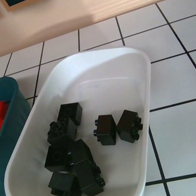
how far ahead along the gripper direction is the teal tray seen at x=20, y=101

approx. 23.0 cm

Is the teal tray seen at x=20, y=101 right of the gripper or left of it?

left

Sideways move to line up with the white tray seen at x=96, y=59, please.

0.6 cm right

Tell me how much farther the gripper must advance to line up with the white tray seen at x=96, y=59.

approx. 26.5 cm

